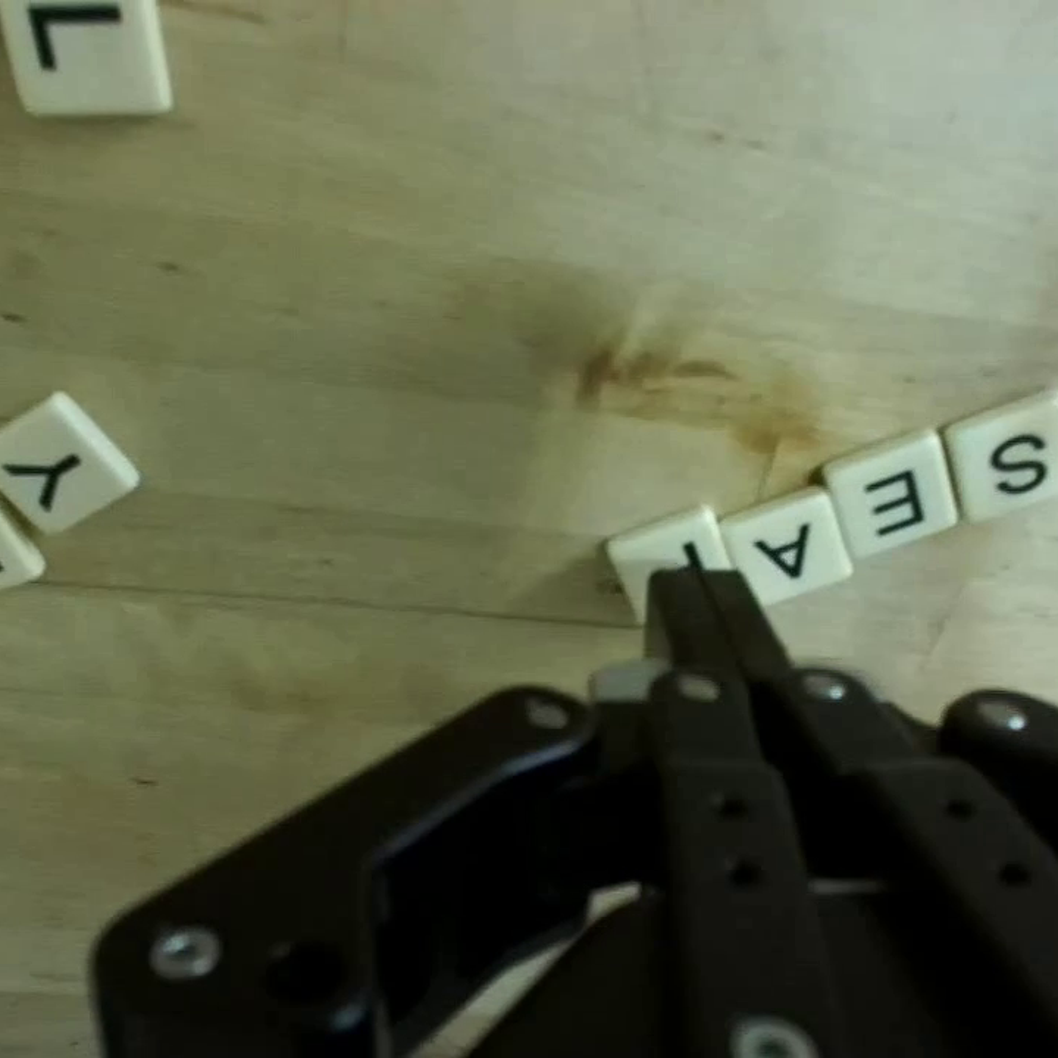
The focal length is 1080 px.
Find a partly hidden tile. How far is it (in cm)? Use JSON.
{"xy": [659, 548], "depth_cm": 18.3}
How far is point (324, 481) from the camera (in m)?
0.176
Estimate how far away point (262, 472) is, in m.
0.175
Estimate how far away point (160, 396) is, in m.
0.166
